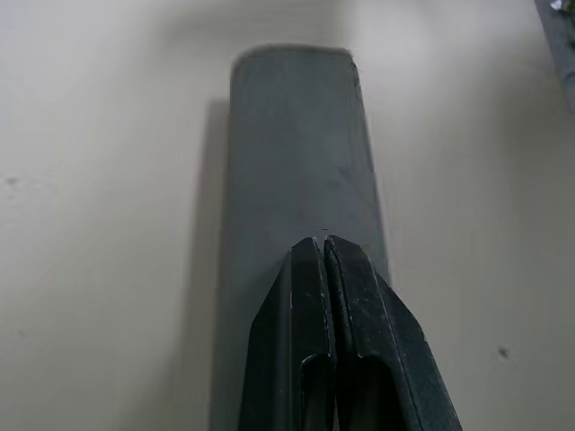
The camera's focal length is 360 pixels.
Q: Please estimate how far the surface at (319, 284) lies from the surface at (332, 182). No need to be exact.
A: About 5 cm
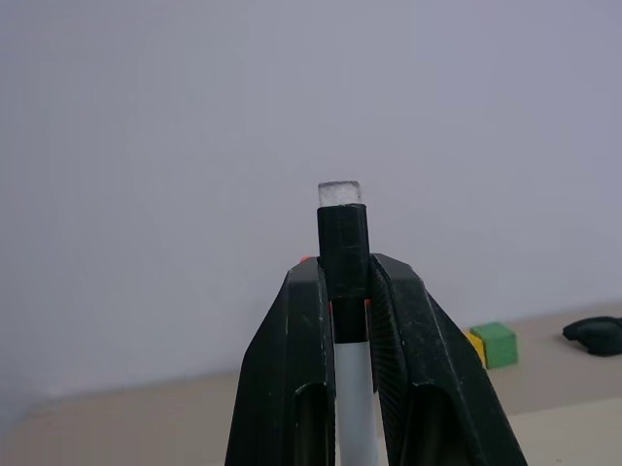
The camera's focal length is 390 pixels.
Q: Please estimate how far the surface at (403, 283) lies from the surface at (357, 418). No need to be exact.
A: About 4 cm
